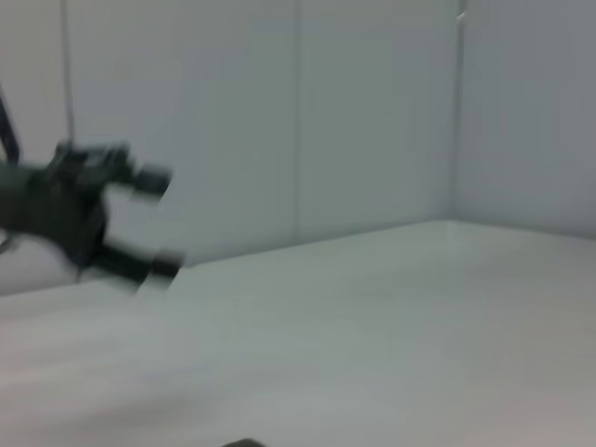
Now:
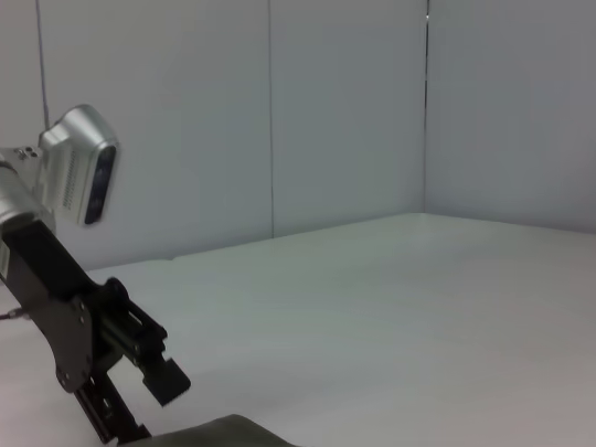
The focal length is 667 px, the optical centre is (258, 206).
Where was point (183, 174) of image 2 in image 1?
[205, 180]
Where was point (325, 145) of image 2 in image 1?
[350, 149]
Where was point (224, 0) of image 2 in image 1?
[248, 3]
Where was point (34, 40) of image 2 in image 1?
[56, 45]
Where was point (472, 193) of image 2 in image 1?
[504, 200]
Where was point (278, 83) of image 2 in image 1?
[303, 87]
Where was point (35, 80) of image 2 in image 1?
[57, 85]
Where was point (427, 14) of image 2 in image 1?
[461, 14]
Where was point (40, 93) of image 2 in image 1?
[61, 98]
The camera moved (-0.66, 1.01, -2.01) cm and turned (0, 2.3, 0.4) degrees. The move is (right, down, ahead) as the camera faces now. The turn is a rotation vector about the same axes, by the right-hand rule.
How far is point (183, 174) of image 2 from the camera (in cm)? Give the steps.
In image 1: (205, 180)
Lens distortion: small
Without the rotation = (205, 180) rotated by (0, -2.3, -0.4) degrees = (178, 180)
Disparity in y = 180 - 174 = 6 px, too small to triangulate
Estimated depth: about 103.8 cm
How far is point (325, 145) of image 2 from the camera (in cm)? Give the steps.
In image 1: (350, 149)
Lens distortion: small
Without the rotation = (350, 149) rotated by (0, -2.3, -0.4) degrees = (322, 149)
Disparity in y = 149 - 145 = 4 px, too small to triangulate
Estimated depth: about 120.6 cm
